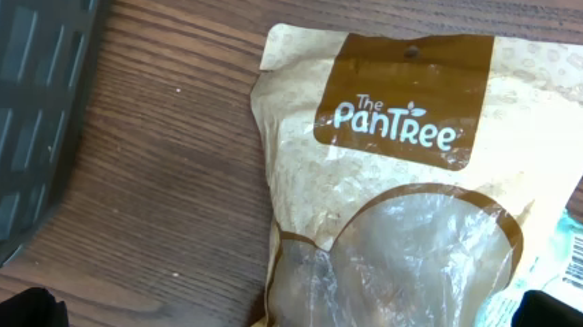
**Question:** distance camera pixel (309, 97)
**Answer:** 22 centimetres.

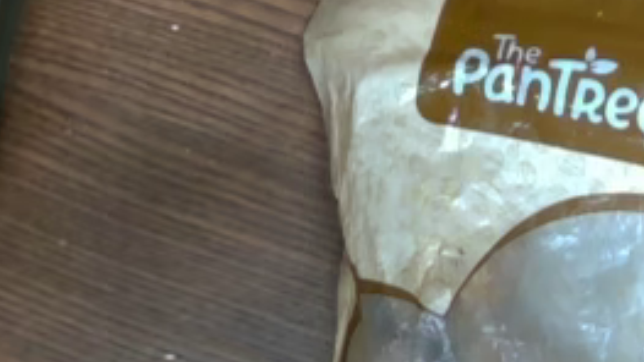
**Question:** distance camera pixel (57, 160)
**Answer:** 26 centimetres.

